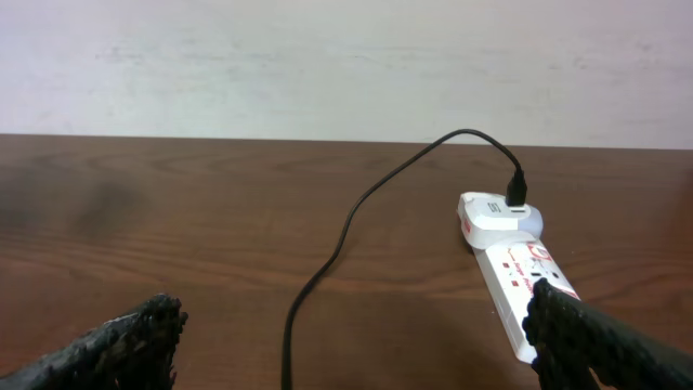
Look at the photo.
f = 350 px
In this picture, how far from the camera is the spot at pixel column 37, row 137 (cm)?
It's 64.2 cm away.

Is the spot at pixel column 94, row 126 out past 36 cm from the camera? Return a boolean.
true

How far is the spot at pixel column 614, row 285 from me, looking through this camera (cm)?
32.9 cm or so.

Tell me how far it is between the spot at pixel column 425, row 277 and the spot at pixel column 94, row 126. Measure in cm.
roughly 64.0 cm

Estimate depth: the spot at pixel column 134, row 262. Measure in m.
Looks like 0.354 m.

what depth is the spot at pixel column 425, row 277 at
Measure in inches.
Around 13.2 in.

